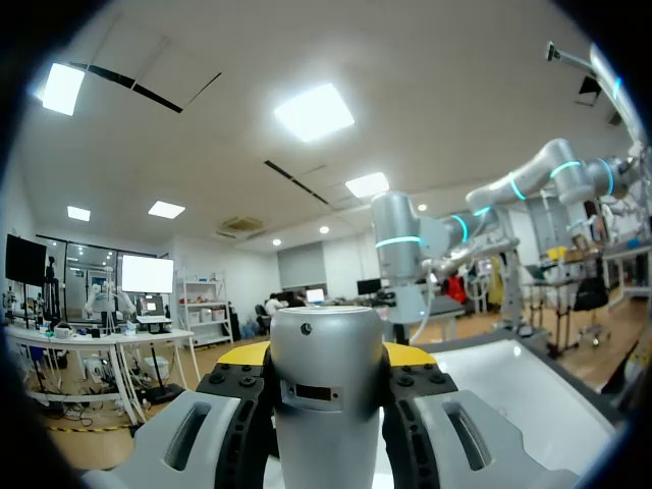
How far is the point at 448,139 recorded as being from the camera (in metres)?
2.220

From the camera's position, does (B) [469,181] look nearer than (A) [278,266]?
Yes

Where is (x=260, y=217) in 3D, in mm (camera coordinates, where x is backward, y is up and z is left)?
(-4096, 684, 1406)

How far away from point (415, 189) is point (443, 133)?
1.578 meters

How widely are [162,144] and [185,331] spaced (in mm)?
1991

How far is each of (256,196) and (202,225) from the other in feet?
5.586

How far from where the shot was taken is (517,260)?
5.249 ft

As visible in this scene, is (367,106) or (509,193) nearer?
(509,193)

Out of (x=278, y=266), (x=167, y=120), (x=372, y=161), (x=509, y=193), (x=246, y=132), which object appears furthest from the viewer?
(x=278, y=266)

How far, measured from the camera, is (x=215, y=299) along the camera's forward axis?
4626 millimetres

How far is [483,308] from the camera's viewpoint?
3787mm

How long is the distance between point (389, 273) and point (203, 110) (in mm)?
2108

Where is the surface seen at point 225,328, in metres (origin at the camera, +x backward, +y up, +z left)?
(-4.543, -1.850, 2.545)

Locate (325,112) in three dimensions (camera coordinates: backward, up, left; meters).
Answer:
(-1.706, 1.295, 0.052)

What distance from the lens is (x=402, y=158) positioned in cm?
269.7

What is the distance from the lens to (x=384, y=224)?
1.464ft

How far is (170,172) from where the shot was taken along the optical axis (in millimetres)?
2106

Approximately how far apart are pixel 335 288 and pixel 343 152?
3.779 metres

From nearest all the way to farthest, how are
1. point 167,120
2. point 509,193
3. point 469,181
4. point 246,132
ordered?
point 509,193 < point 167,120 < point 246,132 < point 469,181

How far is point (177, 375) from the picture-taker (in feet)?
6.725

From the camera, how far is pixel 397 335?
465 millimetres

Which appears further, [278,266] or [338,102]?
[278,266]

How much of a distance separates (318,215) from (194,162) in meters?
2.716
